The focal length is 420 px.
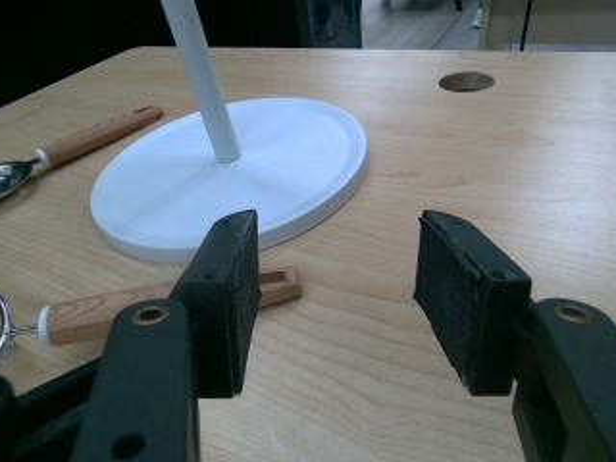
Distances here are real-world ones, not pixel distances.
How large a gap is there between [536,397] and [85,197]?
0.34m

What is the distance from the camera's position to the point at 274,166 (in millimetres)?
301

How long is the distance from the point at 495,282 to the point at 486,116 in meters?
0.30

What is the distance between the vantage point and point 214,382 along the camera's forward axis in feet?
0.26

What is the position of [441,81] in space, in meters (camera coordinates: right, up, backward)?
(0.128, 0.143, -0.397)

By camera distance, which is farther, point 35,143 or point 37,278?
point 35,143

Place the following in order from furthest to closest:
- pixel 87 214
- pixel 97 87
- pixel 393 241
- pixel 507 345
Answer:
pixel 97 87 > pixel 87 214 > pixel 393 241 > pixel 507 345

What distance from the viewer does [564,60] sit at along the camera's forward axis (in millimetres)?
393

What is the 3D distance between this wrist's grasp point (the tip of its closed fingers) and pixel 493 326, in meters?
0.04

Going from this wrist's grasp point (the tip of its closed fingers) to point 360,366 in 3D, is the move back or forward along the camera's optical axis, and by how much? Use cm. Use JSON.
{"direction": "forward", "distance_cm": 6.7}

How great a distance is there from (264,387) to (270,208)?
115 millimetres

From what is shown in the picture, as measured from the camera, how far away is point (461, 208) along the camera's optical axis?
24.9 cm

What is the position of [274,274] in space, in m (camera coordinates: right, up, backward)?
(-0.017, -0.022, -0.215)

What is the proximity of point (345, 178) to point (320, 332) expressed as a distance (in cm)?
11.3

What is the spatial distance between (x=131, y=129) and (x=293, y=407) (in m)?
0.34

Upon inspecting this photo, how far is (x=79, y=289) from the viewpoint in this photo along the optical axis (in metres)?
0.25

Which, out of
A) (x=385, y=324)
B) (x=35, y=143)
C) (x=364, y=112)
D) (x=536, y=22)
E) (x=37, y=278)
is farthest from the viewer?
(x=536, y=22)

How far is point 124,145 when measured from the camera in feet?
1.29

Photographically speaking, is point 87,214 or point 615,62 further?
point 615,62

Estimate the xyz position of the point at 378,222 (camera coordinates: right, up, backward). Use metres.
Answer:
(0.042, 0.005, -0.252)

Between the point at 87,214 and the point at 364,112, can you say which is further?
the point at 364,112

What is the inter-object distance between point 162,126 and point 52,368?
9.58 inches

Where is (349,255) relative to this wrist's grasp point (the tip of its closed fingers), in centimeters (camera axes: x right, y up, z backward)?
(1.3, -0.7, -12.2)

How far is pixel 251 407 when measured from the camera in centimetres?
17.4

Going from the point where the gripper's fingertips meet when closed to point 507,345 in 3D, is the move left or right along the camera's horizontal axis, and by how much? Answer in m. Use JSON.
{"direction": "right", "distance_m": 0.026}

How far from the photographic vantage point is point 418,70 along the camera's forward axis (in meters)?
0.43

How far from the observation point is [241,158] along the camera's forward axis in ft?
1.04
